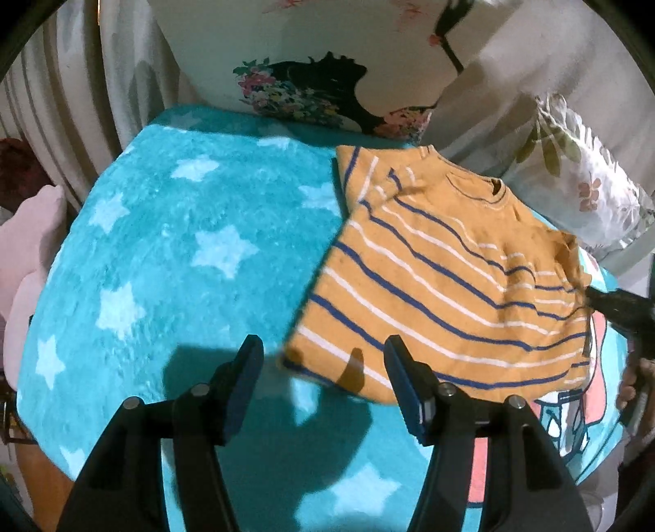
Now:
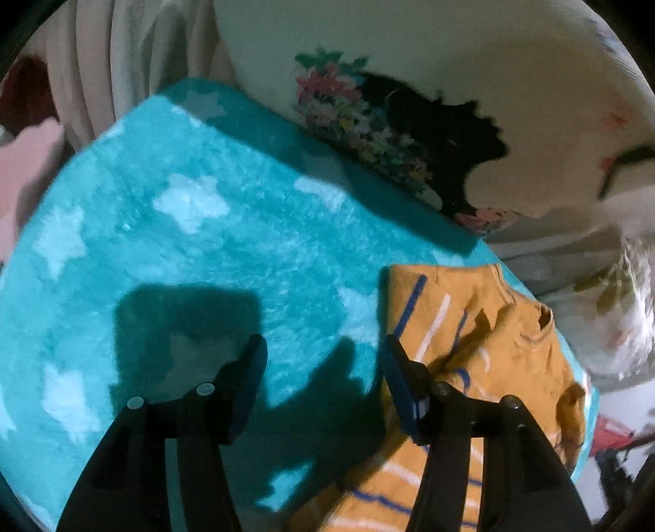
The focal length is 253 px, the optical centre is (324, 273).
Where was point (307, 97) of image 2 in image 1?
[248, 92]
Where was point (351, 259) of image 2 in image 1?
[303, 170]
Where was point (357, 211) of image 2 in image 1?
[300, 145]
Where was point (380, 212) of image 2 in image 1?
[317, 143]
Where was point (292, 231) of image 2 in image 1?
[261, 165]
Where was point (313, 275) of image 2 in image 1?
[280, 183]
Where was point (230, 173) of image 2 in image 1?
[215, 150]
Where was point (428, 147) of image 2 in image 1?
[324, 89]
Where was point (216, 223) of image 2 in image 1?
[213, 173]
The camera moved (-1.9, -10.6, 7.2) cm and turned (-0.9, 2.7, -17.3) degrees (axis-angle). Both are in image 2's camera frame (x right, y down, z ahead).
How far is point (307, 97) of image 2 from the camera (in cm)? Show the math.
Match in image 1: (248, 92)
Lens distortion: too large to triangulate
Estimated depth ≈ 14.8 cm
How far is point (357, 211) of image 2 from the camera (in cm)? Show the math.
Match in image 1: (300, 145)
Lens distortion: too large to triangulate
Estimated depth ≈ 18.9 cm
